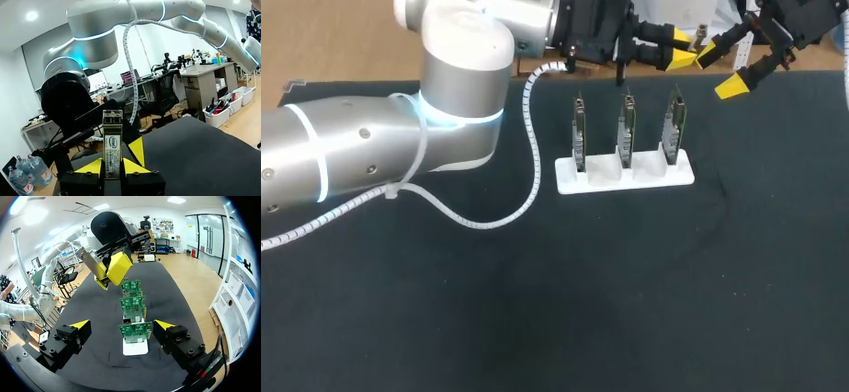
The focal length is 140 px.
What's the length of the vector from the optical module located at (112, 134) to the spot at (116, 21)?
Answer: About 0.8 feet
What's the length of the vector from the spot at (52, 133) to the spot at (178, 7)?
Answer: About 10.9 feet
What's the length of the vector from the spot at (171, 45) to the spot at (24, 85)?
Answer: About 12.0 feet
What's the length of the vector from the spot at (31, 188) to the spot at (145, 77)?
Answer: About 9.2 feet
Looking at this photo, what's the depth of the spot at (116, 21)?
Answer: About 0.9 feet
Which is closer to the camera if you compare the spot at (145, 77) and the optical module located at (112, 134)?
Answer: The optical module located at (112, 134)
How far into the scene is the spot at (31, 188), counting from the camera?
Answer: About 3.7 feet
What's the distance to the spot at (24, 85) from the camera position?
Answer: About 8.2 feet
